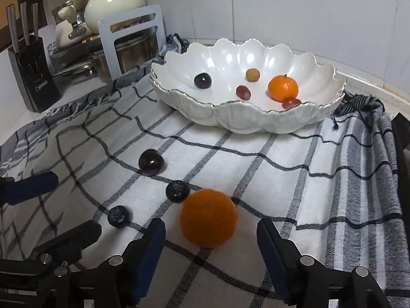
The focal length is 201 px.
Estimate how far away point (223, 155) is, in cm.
22.2
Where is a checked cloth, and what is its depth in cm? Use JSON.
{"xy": [273, 178], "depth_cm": 19.1}
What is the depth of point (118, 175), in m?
0.210
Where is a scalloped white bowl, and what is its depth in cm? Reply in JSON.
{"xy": [302, 64], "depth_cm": 30.5}
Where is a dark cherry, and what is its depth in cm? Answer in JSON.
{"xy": [152, 162], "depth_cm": 19.6}
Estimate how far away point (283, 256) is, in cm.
7.9
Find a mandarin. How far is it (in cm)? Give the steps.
Pixel: (209, 218)
Edges: (180, 209), (236, 228)
Span in pixels = √((236 − 180)² + (228 − 209)²) = 59 px
Actual span ≈ 4.3 cm
Depth = focal length × actual span ÷ span in pixels = 201 × 4.3 ÷ 59 = 14.6 cm
